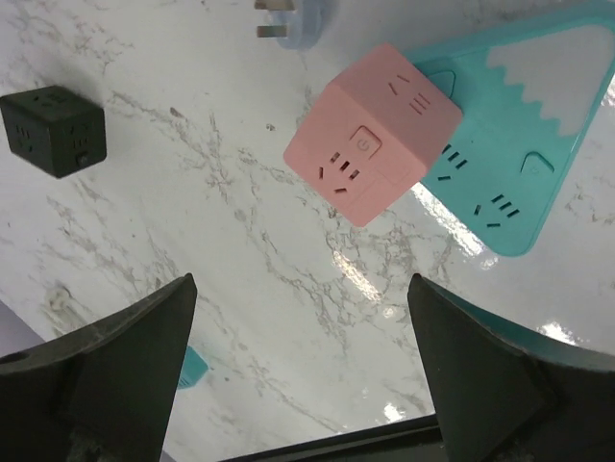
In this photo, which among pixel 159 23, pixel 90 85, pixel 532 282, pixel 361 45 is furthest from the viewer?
pixel 90 85

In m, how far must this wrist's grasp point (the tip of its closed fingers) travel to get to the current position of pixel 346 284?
0.200

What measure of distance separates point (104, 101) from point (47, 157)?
0.240 ft

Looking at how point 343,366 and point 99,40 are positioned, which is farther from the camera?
point 343,366

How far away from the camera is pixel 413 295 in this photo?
0.473ft

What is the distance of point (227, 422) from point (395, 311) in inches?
15.94

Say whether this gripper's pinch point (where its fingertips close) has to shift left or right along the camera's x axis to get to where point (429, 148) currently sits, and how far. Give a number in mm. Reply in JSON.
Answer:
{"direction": "right", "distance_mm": 56}

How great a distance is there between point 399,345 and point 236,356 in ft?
0.742

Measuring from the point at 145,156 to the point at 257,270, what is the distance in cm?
15.9

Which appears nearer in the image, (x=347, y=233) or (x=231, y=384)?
(x=347, y=233)

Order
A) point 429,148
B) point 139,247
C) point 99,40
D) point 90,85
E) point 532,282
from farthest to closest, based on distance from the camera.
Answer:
point 139,247 > point 90,85 > point 99,40 > point 532,282 > point 429,148

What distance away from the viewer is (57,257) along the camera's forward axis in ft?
1.834

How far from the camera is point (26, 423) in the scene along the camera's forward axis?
61 millimetres

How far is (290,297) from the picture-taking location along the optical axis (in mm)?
385

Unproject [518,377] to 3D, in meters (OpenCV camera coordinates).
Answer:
(0.041, 0.028, 0.072)

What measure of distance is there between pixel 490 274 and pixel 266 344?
0.266 meters

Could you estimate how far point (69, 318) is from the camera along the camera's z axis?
2.039ft

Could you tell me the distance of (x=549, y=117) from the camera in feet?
0.580

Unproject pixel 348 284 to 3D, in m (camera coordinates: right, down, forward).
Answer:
(0.039, 0.048, 0.342)

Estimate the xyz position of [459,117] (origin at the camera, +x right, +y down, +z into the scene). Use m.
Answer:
(0.079, -0.058, 0.192)

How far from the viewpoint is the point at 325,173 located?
0.636 ft

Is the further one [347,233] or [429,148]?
[347,233]

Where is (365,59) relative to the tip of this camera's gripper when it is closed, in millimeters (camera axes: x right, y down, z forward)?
(31, -103, 30)

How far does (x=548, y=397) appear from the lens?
0.063 metres

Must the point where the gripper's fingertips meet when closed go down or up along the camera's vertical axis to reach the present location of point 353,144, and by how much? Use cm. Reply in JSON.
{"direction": "up", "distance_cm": 6.0}

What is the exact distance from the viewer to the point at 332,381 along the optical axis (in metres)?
0.427

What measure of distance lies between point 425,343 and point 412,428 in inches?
13.52
